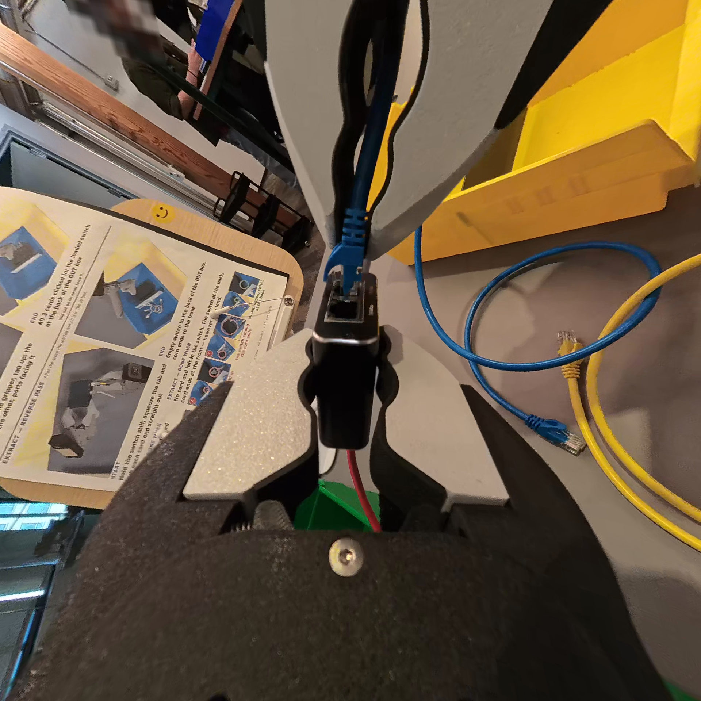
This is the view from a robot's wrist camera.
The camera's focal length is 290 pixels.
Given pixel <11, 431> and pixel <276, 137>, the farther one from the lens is pixel <276, 137>.
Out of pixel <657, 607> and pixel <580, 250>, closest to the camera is pixel <657, 607>.
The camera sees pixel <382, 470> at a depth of 0.072 meters.
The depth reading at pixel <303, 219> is 2.621 meters.
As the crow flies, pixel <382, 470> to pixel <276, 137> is 3.241 meters.
